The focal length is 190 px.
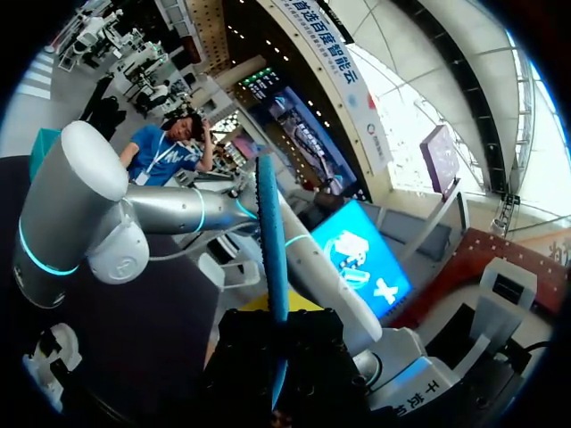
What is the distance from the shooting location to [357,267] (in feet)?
4.640

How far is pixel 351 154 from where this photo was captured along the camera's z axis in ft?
21.212

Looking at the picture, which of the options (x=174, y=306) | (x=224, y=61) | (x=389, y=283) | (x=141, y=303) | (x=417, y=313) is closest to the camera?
(x=141, y=303)

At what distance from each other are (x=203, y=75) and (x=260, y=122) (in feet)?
10.653

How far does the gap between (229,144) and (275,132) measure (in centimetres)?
177.0

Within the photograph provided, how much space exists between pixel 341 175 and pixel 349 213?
19.482 ft

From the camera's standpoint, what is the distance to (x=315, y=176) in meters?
7.013

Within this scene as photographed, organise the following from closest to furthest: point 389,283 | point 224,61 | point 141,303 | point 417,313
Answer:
point 141,303 → point 389,283 → point 417,313 → point 224,61

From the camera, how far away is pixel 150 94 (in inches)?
122.42

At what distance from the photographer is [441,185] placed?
4.767 ft

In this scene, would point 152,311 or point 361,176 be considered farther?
point 361,176

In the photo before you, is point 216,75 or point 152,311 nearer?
point 152,311

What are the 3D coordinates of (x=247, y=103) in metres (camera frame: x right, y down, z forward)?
(-1.418, -4.463, 6.294)

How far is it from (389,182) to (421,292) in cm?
581.2

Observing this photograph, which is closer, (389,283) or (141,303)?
(141,303)

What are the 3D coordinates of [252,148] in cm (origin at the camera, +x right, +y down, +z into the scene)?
(-116.0, -261.3, 665.5)

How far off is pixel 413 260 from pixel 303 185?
533.9cm

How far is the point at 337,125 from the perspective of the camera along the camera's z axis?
618.3cm

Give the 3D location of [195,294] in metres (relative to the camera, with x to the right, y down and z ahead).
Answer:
(-0.405, 0.351, 0.751)

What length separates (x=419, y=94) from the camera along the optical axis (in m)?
3.864

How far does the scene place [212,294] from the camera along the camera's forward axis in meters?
0.873

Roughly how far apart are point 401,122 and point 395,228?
4463 mm

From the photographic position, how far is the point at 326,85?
5275 millimetres
